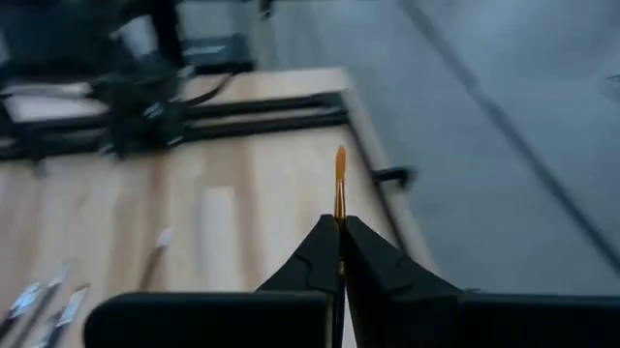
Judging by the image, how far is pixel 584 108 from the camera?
7.034 ft

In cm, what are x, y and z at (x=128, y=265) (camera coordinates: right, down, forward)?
(-24.7, 12.3, 42.5)

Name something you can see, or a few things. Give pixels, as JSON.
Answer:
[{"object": "paintbrush", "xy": [340, 184]}]

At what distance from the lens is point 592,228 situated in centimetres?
156.3

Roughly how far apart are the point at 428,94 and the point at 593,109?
1.170 metres

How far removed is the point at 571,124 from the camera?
80.14 inches

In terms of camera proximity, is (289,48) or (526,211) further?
(289,48)

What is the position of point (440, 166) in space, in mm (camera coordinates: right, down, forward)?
(710, -47, 1711)

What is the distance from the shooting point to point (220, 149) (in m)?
0.557

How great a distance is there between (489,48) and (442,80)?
683 millimetres

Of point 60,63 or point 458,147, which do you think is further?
point 458,147

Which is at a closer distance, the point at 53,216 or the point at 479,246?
the point at 53,216

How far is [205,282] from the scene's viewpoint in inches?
16.58

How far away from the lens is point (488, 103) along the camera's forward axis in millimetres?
2078

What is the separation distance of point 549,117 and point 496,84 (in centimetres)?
40.1

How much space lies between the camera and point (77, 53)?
259mm

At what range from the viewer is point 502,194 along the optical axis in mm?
1639

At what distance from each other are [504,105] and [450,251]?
1.235 m
